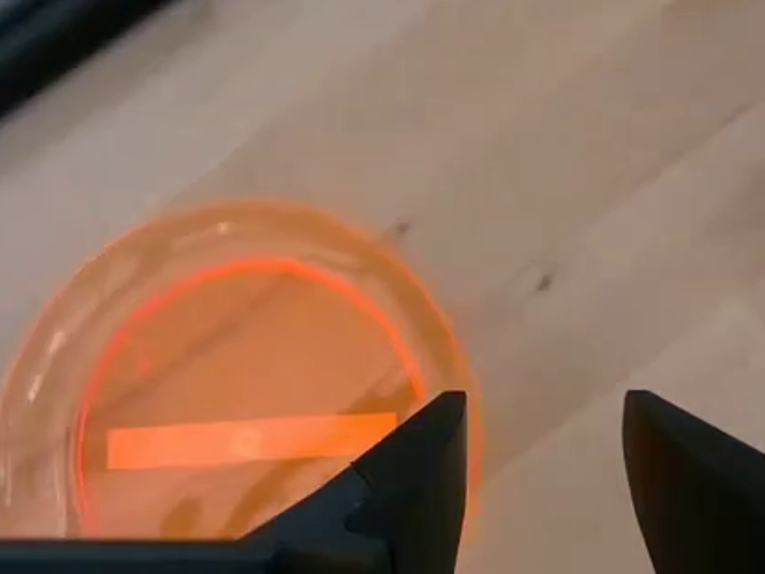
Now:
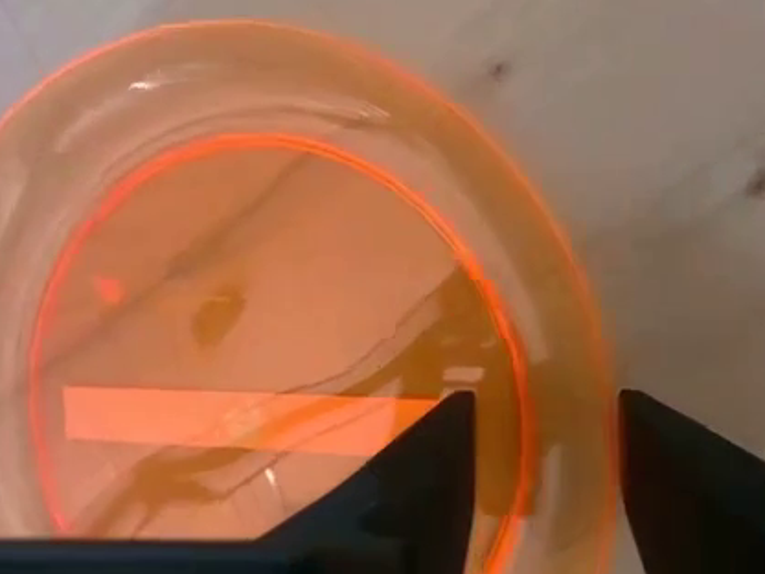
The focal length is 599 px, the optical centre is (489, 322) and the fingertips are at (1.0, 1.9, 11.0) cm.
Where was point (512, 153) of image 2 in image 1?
[412, 271]
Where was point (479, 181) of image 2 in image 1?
[393, 286]
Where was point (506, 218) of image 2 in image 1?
[410, 306]
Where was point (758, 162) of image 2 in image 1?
[544, 271]
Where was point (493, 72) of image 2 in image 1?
[399, 228]
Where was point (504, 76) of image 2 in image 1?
[406, 230]
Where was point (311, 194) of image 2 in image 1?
[293, 297]
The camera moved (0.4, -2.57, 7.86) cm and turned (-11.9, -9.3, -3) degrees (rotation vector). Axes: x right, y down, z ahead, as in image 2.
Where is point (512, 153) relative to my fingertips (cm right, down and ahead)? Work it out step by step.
Same point in image 1: (412, 271)
Lens distortion: small
Corrected for the turn = (412, 271) rotated by (11.9, 9.3, 3) degrees = (515, 141)
Parallax in y = 141 - 153 = -12 px
Pixels from centre = 141 - 322 = -181 px
Depth = (focal length * move down - pixels from centre * move ahead) / parallax = (599 * (-2.57) - (-181) * 7.86) / (-12) = (-1539.43 - (-1422.66)) / (-12) = -116.77 / (-12) = 9.7 cm
Right of the camera = (x - centre x) * depth / focal length = (512 - 489) * 9.7 / 599 = 0.4 cm
Down from the camera = (y - centre y) * depth / focal length = (153 - 322) * 9.7 / 599 = -2.7 cm
From the fingertips = (right, down, depth) - fingertips = (0.4, -2.7, 9.7) - (1.0, 1.9, 11.0) = (-0.6, -4.6, -1.3) cm
Would the fingertips close on that exact spot? no
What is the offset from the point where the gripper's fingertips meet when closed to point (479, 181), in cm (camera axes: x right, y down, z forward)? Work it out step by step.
Same point in image 1: (393, 286)
Lens distortion: small
Corrected for the turn = (393, 286) rotated by (11.9, 9.3, 3) degrees = (495, 156)
Parallax in y = 156 - 181 = -25 px
Pixels from centre = 156 - 322 = -166 px
Depth = (focal length * move down - pixels from centre * move ahead) / parallax = (599 * (-2.57) - (-166) * 7.86) / (-25) = (-1539.43 - (-1304.76)) / (-25) = -234.67 / (-25) = 9.4 cm
Right of the camera = (x - centre x) * depth / focal length = (479 - 489) * 9.4 / 599 = -0.2 cm
Down from the camera = (y - centre y) * depth / focal length = (181 - 322) * 9.4 / 599 = -2.2 cm
From the fingertips = (right, down, depth) - fingertips = (-0.2, -2.2, 9.4) - (1.0, 1.9, 11.0) = (-1.2, -4.1, -1.6) cm
Would the fingertips close on that exact spot? no
